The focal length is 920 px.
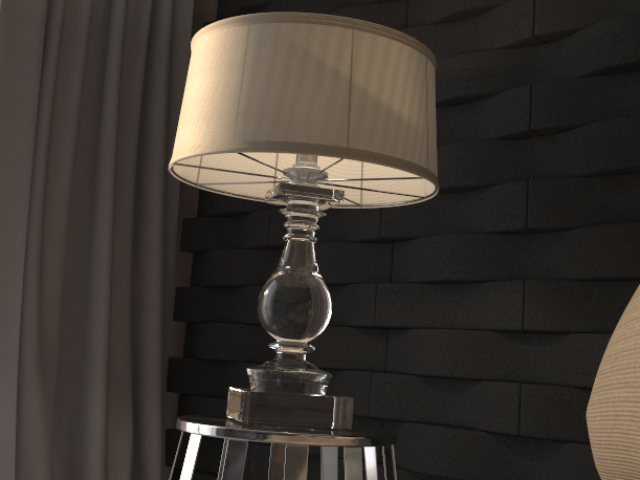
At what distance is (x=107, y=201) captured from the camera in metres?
2.49

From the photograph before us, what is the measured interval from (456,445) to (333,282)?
517 mm

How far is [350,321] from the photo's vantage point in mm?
2153

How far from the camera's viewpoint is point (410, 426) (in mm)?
1973

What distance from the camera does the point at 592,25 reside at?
177 cm

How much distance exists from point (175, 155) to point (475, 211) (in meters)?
0.72

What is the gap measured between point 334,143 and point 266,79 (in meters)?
0.15

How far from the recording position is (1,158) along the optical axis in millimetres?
2335

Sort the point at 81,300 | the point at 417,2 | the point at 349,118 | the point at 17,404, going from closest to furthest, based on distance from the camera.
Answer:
the point at 349,118, the point at 417,2, the point at 17,404, the point at 81,300

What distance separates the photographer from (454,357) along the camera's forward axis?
189 centimetres

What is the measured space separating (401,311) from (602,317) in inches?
19.0

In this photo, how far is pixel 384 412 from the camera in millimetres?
2018

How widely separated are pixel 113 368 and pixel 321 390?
1.14 meters

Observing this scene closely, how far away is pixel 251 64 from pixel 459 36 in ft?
2.59

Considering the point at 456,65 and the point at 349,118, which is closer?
the point at 349,118

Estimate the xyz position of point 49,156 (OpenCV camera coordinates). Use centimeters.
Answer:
(-71, -22, 245)

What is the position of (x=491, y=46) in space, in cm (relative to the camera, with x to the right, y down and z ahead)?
(37, -42, 197)

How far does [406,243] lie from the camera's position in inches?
81.9

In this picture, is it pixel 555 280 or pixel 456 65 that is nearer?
pixel 555 280

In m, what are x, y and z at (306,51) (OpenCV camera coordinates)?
(-0.02, -0.29, 1.40)

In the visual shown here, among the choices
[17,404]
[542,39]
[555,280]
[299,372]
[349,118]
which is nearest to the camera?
[349,118]

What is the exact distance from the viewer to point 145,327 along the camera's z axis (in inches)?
102

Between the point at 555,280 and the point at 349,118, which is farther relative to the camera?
the point at 555,280
